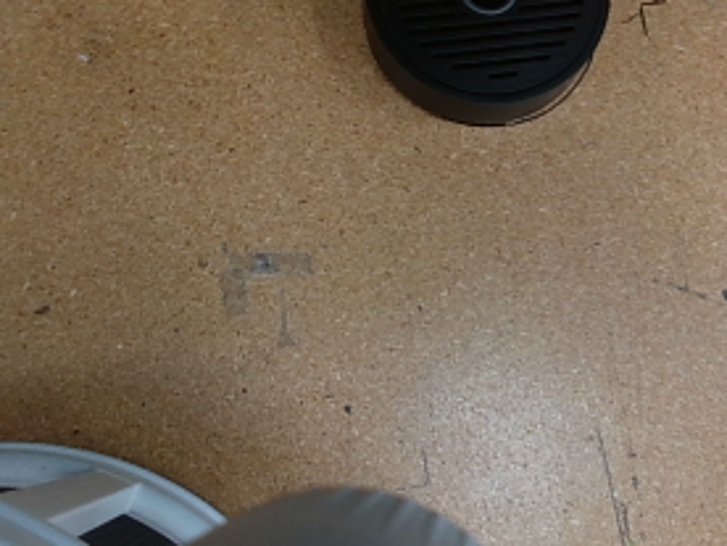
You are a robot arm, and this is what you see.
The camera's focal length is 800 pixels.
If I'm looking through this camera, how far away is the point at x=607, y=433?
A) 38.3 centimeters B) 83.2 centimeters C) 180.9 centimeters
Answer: A) 38.3 centimeters
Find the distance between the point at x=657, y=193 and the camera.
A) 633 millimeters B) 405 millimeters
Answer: B) 405 millimeters
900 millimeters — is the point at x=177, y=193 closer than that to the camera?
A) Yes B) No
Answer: A) Yes
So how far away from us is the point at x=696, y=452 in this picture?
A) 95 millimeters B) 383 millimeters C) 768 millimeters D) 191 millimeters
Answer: B) 383 millimeters
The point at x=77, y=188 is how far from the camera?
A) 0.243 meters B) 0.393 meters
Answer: B) 0.393 meters
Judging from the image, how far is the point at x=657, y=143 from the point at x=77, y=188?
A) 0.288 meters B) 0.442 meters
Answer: A) 0.288 meters
